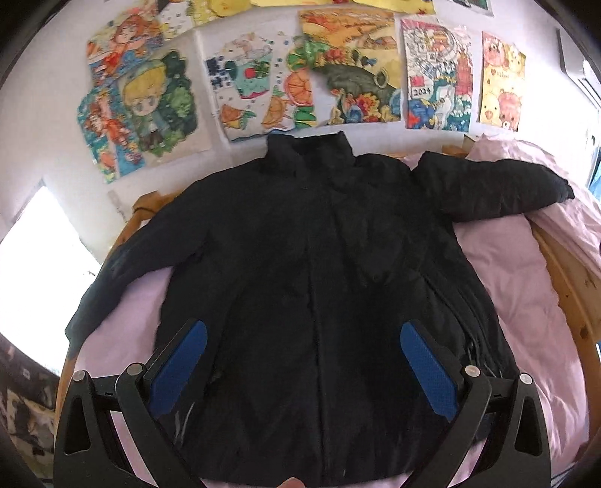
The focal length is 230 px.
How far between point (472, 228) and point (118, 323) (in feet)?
2.256

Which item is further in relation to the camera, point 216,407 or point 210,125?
point 210,125

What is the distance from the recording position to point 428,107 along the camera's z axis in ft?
1.730

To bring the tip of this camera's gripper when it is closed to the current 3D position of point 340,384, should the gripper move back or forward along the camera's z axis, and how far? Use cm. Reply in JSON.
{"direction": "forward", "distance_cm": 9.1}

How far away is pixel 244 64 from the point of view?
44.0 centimetres

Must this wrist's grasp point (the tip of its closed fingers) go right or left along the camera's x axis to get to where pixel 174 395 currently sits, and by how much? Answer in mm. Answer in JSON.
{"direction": "left", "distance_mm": 51}

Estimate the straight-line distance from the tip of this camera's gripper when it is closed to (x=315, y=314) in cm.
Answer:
17.9

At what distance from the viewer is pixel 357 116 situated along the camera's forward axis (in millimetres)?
570

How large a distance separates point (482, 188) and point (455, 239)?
14.4cm

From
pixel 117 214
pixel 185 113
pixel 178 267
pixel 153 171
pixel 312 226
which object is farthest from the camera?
pixel 117 214

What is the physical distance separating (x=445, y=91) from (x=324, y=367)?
79.8cm

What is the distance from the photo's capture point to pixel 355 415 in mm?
193

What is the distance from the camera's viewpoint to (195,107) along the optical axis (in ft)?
1.665

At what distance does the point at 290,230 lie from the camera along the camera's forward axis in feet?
1.403

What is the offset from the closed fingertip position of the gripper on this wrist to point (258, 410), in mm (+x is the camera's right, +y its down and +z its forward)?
(-44, 126, 62)

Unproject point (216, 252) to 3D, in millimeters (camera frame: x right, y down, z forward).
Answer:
(-155, 0, 401)

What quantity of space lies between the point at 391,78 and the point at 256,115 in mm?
397

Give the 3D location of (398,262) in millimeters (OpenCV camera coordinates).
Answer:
(159, 17, 354)

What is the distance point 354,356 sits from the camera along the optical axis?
0.249 metres

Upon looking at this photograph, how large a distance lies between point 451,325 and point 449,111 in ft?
2.251

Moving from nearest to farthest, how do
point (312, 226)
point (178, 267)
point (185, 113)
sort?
point (178, 267) → point (312, 226) → point (185, 113)

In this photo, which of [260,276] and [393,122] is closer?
[260,276]

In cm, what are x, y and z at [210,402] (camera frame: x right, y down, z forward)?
(-10.2, 16.8, 20.3)

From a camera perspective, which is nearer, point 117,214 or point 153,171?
point 153,171

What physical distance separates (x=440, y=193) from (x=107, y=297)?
2.276ft

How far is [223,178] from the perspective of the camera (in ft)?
1.677

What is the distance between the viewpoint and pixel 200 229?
41.9 centimetres
